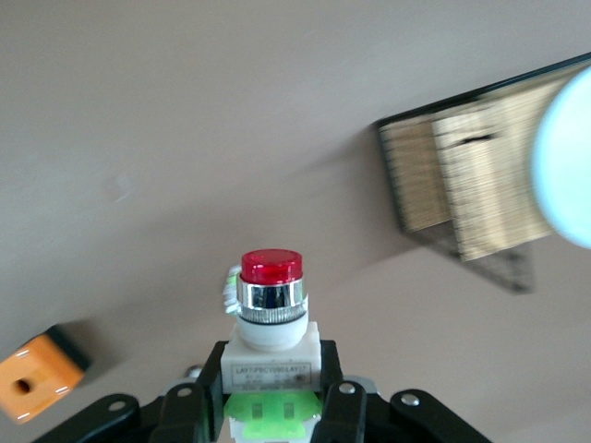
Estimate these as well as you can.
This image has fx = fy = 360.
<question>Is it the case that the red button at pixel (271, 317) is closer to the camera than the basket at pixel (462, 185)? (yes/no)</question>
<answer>yes</answer>
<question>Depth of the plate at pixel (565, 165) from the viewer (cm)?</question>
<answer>33.9 cm</answer>
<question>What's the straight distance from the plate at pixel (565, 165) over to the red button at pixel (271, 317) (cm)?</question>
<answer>34.8 cm</answer>
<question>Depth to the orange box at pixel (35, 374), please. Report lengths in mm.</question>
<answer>429 mm</answer>
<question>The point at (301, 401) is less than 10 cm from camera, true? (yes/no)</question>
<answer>no</answer>
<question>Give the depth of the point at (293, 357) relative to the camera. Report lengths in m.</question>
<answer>0.134 m</answer>
